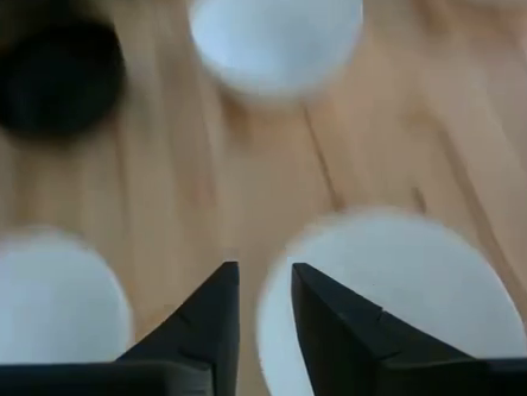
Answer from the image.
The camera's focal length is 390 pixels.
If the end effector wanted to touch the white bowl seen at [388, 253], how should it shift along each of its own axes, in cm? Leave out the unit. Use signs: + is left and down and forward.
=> [-10.7, 8.0, 17.3]
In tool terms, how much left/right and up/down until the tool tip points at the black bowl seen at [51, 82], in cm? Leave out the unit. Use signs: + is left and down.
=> [22.0, -4.0]
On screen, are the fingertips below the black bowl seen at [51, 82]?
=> yes
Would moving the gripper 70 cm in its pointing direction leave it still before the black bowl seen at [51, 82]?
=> no
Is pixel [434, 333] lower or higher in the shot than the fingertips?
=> lower
